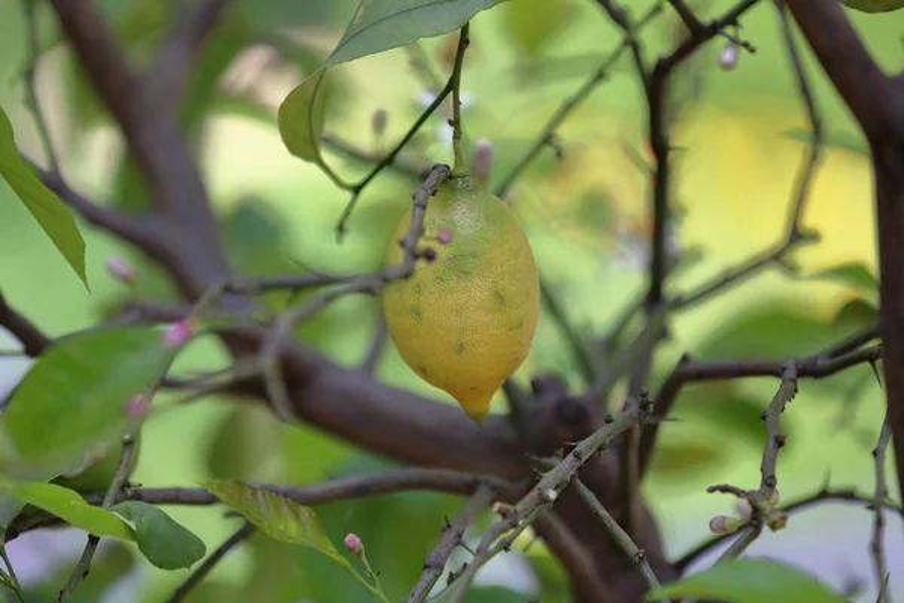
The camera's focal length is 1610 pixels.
(1) Before the grasp: does the lemon @ (464,294) fit within a 4.3 cm grip aperture? Write 1 for yes and 0 for no.
Solution: 0
(2) So which is larger, the lemon @ (464,294) or else the lemon stem?
Solution: the lemon
(3) Between the lemon stem @ (457,103) and the lemon @ (464,294), what's the distance?
Solution: 6.8 cm
